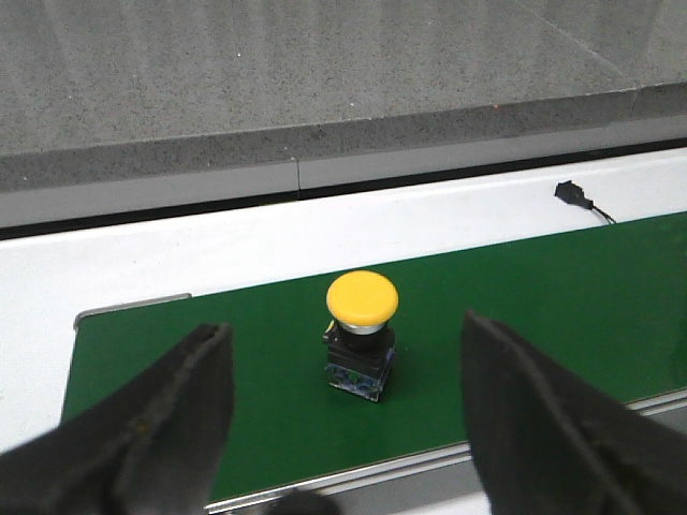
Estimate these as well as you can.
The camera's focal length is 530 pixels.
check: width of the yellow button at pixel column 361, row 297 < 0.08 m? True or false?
True.

